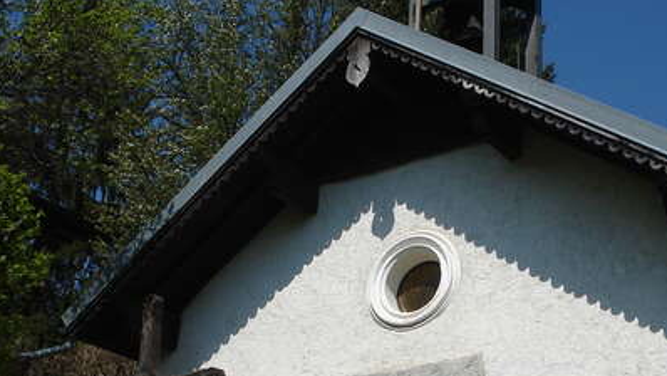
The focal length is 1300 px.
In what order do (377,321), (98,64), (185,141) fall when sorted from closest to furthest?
1. (377,321)
2. (185,141)
3. (98,64)

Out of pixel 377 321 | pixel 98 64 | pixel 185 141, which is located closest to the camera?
pixel 377 321

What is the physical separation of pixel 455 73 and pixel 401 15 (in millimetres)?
14725

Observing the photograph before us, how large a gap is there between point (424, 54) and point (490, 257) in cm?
187

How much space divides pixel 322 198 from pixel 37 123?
55.4 feet

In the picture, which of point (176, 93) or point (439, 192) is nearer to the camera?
point (439, 192)

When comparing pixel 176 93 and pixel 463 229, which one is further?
pixel 176 93

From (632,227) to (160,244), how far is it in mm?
4831

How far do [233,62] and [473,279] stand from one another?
12780 mm

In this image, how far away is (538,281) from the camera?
10930 millimetres

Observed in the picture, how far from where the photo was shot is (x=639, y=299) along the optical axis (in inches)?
404

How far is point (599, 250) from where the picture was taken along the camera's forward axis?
1065cm

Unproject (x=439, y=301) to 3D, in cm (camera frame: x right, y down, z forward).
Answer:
(95, 101, 1148)

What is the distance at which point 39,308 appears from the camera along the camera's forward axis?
23760mm

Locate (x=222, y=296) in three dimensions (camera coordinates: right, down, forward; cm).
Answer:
(-114, 111, 1337)

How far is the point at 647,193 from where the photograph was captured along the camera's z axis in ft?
34.6

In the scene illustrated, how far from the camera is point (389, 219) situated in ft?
40.4

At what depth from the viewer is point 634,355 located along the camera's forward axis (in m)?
10.1

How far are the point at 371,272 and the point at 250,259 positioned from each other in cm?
166

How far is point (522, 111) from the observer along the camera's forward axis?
34.6 ft

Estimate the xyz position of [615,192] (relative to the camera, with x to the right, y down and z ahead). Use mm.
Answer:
(2364, 33, 10762)

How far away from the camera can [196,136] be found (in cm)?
2231

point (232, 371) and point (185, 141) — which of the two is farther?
point (185, 141)
